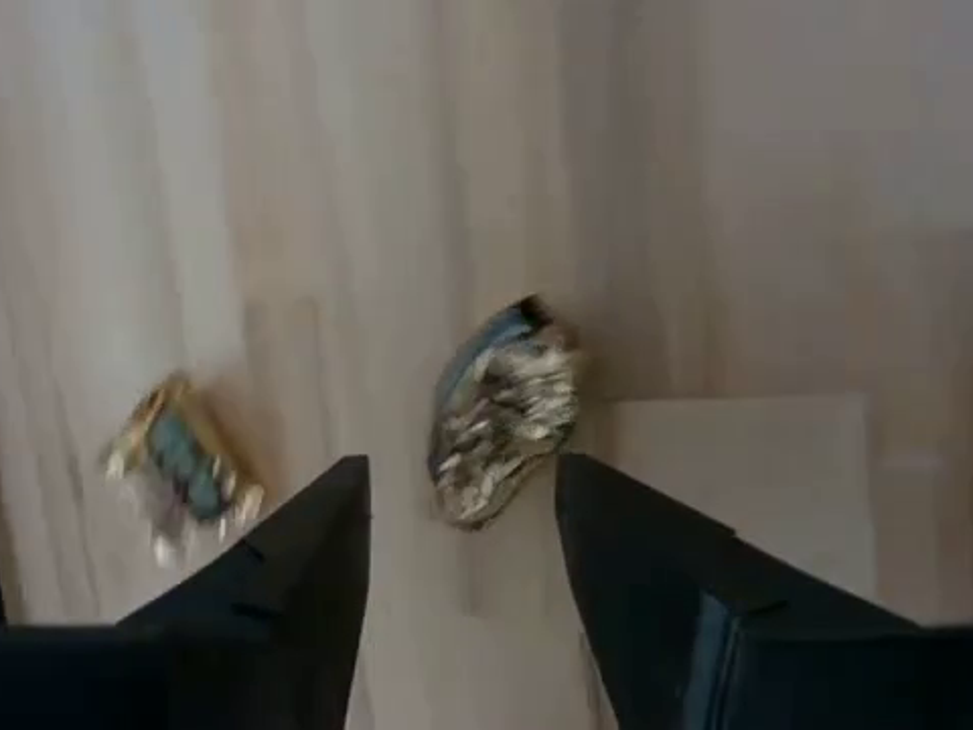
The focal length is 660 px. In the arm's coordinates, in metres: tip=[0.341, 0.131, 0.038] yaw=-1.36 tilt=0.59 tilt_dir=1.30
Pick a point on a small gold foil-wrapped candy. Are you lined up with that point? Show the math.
Small gold foil-wrapped candy: at (505, 388)
Going straight down, the gripper lands at: (515, 454)
Gap right in the picture ≈ -0.002 m
Gap up in the picture ≈ 0.014 m
Picture right, in the arm's axes = (cos(yaw), sin(yaw)) = (cos(-1.36), sin(-1.36)) = (0.209, -0.978)
Picture up, in the arm's axes = (-sin(yaw), cos(yaw)) = (0.978, 0.209)
Move = gap right × picture right + gap up × picture up = -0.002 × (0.209, -0.978) + 0.014 × (0.978, 0.209) = (0.013, 0.005) m
New position = tip + move = (0.341, 0.131) + (0.013, 0.005) = (0.354, 0.136) m
Distance to move = √(0.013² + 0.005²) = 0.014 m
Lined up (within 0.02 m)? 0.014 < 0.02, so yes
